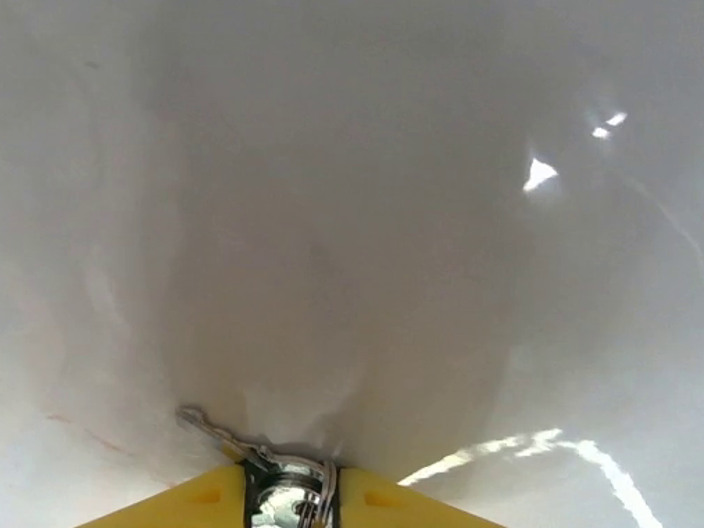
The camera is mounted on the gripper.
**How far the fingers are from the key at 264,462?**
Approximately 0.9 cm.

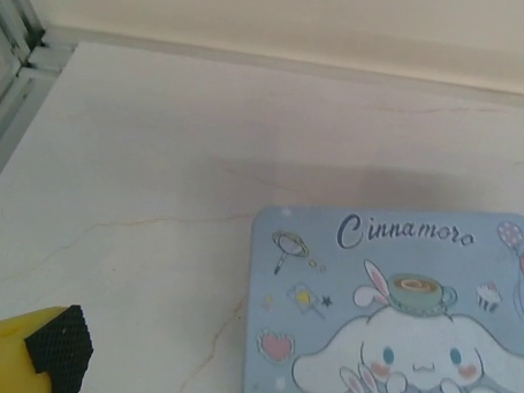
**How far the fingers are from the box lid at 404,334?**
Approximately 15.5 cm.

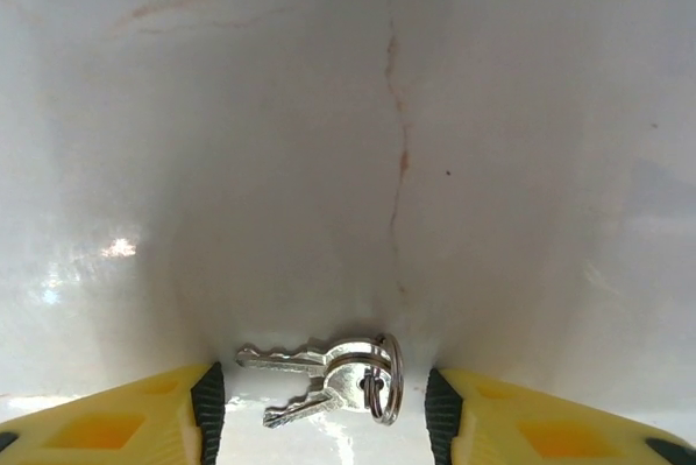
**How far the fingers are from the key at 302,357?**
Approximately 1.1 cm.

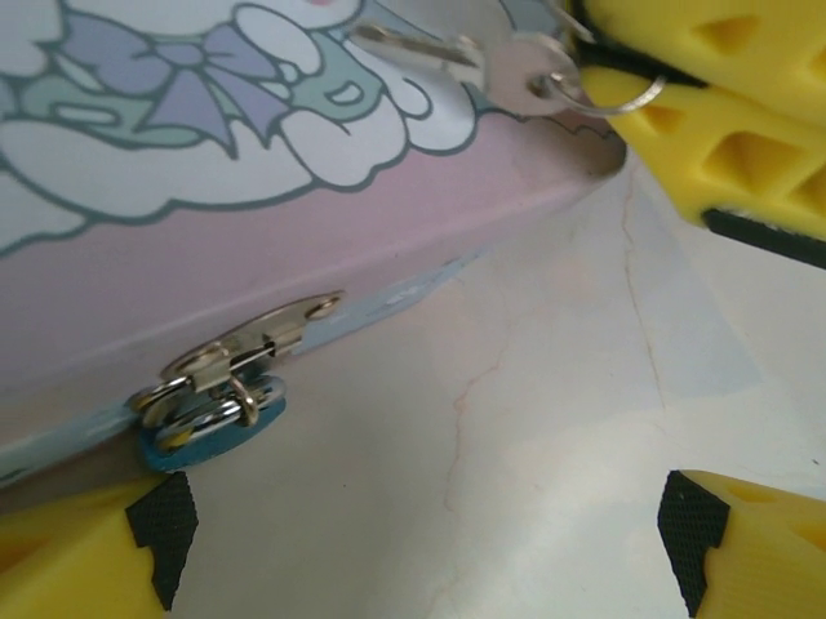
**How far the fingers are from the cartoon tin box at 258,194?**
Approximately 6.5 cm.

